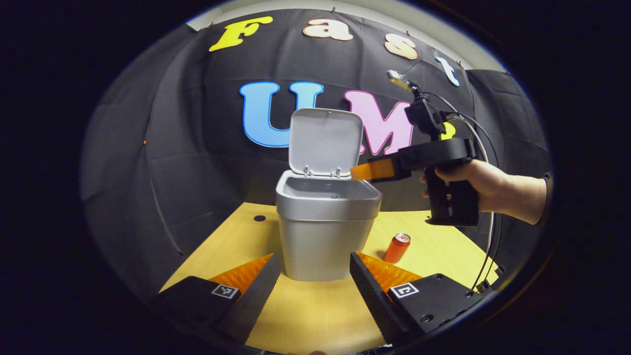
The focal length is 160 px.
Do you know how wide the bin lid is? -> approximately 7.6 inches
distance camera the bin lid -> approximately 15.3 inches
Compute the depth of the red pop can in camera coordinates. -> approximately 15.2 inches
